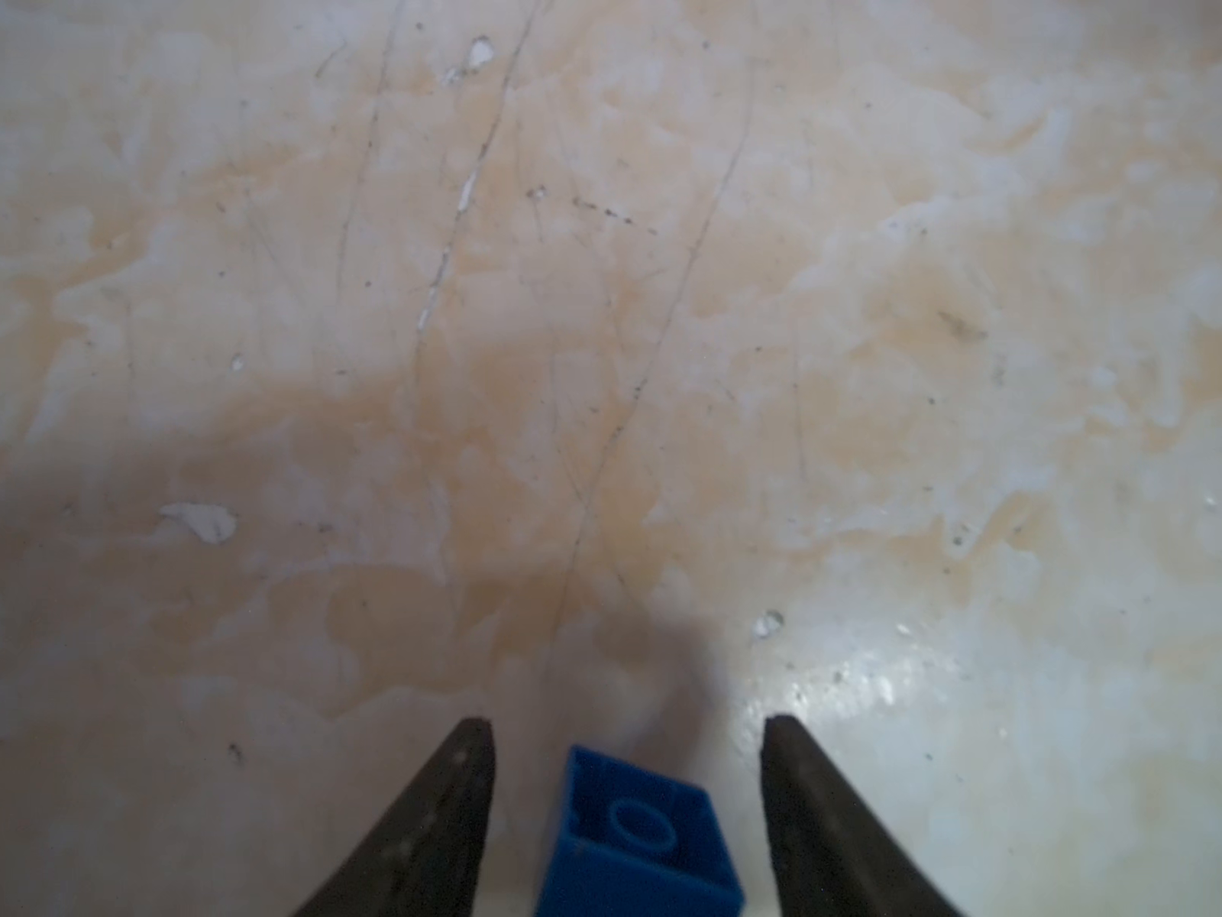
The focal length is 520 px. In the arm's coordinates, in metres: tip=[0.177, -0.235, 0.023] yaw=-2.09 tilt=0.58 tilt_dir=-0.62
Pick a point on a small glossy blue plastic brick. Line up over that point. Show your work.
Small glossy blue plastic brick: at (634, 867)
Where the gripper would land: (618, 706)
Error right in the image ~ 0.002 m
Error up in the image ~ -0.013 m
Image right, in the arm's axes = (cos(yaw), sin(yaw)) = (cos(-2.09), sin(-2.09)) = (-0.496, -0.868)
Image up, in the arm's axes = (-sin(yaw), cos(yaw)) = (0.868, -0.496)
Move = error right * image right + error up * image up = 0.002 * (-0.496, -0.868) + (-0.013) * (0.868, -0.496) = (-0.012, 0.005) m
New position = tip + move = (0.177, -0.235) + (-0.012, 0.005) = (0.165, -0.230) m
Distance to move = sqrt((-0.012)**2 + 0.005**2) = 0.013 m
Lined up to begin with (within 0.02 m)? 0.013 < 0.02, so yes
